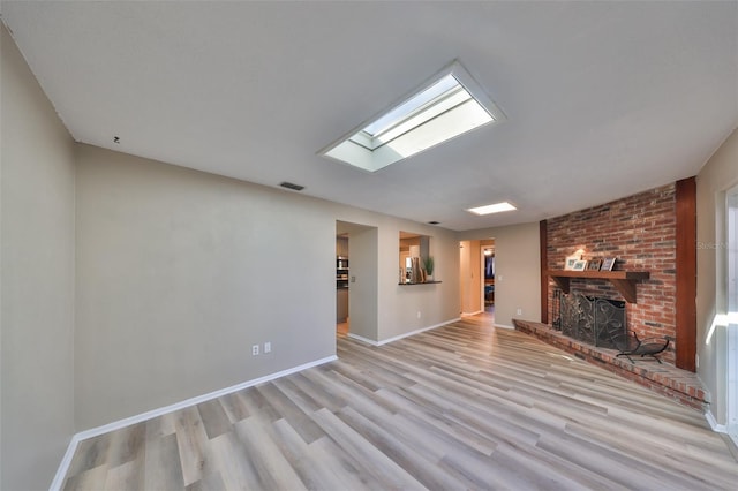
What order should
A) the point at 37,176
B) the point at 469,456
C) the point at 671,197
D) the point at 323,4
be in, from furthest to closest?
the point at 671,197
the point at 469,456
the point at 37,176
the point at 323,4

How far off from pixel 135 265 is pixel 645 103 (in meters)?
4.05

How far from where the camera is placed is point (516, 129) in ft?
6.21

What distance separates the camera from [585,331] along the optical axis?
4.20m

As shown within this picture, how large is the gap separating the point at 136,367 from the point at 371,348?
3.09 meters

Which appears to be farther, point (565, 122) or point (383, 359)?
point (383, 359)

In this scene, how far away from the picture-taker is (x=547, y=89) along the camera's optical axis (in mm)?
1479

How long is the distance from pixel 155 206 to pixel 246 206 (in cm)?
85

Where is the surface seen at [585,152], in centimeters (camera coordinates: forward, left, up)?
(226, -186, 80)

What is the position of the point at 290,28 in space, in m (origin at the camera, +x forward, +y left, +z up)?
(1.12, 0.34, 0.93)

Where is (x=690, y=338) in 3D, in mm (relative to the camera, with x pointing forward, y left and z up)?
(2914, -3572, -1032)

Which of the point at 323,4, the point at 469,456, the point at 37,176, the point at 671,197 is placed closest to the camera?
the point at 323,4

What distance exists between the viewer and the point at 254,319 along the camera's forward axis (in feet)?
10.3

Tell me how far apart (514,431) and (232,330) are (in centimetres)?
296

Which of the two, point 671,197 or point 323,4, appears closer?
point 323,4

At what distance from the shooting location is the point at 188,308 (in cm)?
269

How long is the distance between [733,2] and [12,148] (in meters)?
3.15

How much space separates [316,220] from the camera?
3.80m

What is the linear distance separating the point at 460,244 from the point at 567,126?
5.60 meters

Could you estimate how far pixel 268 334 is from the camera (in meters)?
3.27

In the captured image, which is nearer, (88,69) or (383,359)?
(88,69)

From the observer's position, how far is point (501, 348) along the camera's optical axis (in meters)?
4.48

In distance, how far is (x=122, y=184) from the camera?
7.83 ft
